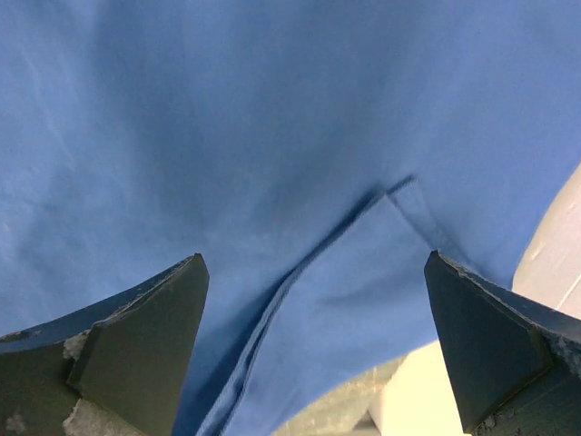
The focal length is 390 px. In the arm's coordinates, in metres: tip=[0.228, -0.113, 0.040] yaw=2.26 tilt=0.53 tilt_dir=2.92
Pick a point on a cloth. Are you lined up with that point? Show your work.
Cloth: pixel (167, 129)
Spot straight below the gripper: (284, 220)
Gap right in the picture ~ -0.040 m
Gap up in the picture ~ 0.049 m
Picture right, in the arm's axes = (cos(yaw), sin(yaw)) = (cos(2.26), sin(2.26)) = (-0.636, 0.772)
Picture up, in the arm's axes = (-sin(yaw), cos(yaw)) = (-0.772, -0.636)
Move = gap right * picture right + gap up * picture up = -0.040 * (-0.636, 0.772) + 0.049 * (-0.772, -0.636) = (-0.012, -0.062) m
Goal = tip + move = (0.228, -0.113) + (-0.012, -0.062) = (0.216, -0.175) m
Length of the move = sqrt((-0.012)**2 + (-0.062)**2) = 0.063 m
Lined up (within 0.02 m)? 0.063 >= 0.02, so no
